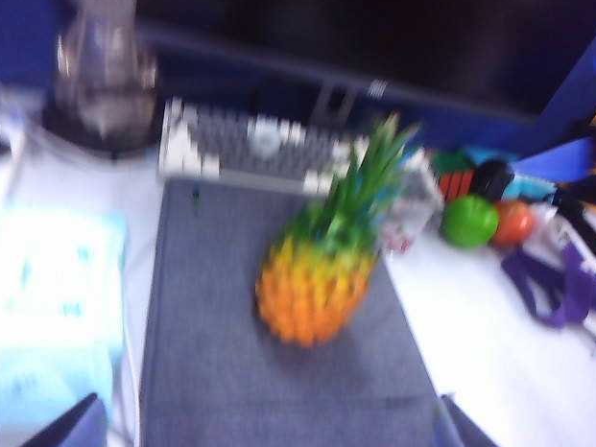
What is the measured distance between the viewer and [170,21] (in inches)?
18.93

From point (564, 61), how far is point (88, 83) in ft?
2.172

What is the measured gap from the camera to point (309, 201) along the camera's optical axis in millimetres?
602

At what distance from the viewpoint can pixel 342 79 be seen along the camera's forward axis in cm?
57.2

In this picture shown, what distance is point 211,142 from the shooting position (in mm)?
615

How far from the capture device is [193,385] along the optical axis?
36.0 cm

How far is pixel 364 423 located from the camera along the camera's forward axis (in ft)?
1.243

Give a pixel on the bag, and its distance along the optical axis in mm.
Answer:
[215, 379], 369 mm

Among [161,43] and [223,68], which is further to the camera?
[223,68]

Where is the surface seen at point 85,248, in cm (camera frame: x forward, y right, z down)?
(40.0, -19.1, 2.3)

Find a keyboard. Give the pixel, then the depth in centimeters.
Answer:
(252, 152), 62.4 centimeters

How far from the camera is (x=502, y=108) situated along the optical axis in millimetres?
672

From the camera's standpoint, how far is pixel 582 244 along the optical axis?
26.56 inches

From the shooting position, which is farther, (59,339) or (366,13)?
(366,13)

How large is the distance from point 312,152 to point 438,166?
0.755 feet

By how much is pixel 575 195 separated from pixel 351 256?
0.688m

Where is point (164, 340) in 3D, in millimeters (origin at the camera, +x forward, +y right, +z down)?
(383, -116, 102)

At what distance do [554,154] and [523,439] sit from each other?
25.29 inches

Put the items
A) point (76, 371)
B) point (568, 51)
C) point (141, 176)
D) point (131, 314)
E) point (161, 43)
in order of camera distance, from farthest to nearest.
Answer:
point (568, 51) > point (141, 176) > point (161, 43) > point (131, 314) > point (76, 371)

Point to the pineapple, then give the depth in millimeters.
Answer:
[316,282], 371 millimeters
